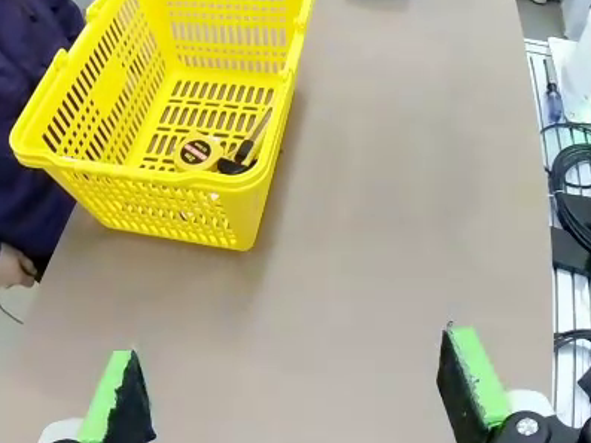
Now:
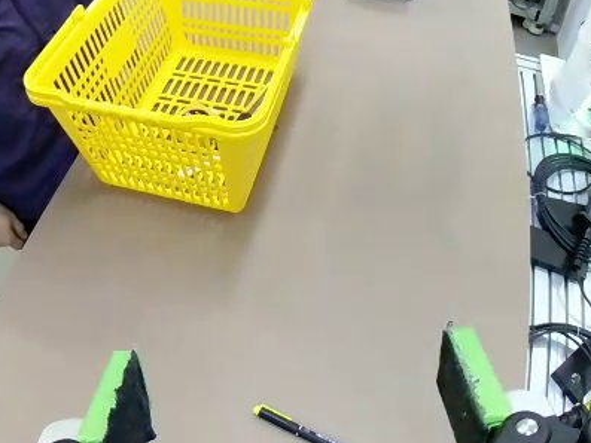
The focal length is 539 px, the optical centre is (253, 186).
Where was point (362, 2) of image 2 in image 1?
[361, 1]
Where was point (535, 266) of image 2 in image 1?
[557, 270]
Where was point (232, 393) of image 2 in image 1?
[255, 440]
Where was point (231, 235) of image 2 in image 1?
[242, 272]
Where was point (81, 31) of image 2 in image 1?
[65, 77]
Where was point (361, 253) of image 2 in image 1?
[377, 283]
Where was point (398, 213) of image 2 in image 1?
[413, 236]
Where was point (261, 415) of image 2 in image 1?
out of view
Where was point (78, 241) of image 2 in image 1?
[86, 291]
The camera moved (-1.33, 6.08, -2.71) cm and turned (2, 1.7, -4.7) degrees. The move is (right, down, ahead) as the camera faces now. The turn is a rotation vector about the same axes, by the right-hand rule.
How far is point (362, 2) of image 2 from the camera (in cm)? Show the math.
In image 1: (361, 1)
Lens distortion: too large to triangulate
Estimated depth ≈ 91.2 cm
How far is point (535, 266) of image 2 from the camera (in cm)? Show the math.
In image 1: (557, 270)
Lens distortion: too large to triangulate
Estimated depth ≈ 74.4 cm
